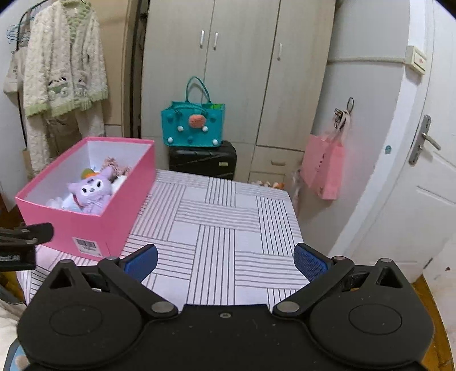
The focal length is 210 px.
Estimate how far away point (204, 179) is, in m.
0.56
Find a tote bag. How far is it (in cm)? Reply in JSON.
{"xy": [322, 168], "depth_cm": 92.8}
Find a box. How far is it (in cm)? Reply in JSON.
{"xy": [87, 236], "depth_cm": 25.8}
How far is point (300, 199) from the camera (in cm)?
130.5
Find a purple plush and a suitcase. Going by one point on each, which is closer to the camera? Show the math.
Purple plush: at (92, 192), depth ~ 33.3 cm
Suitcase: at (217, 163), depth ~ 104.8 cm
Compare the depths: 33.3 < 104.8
Closer to the camera: purple plush
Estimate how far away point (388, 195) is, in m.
0.69
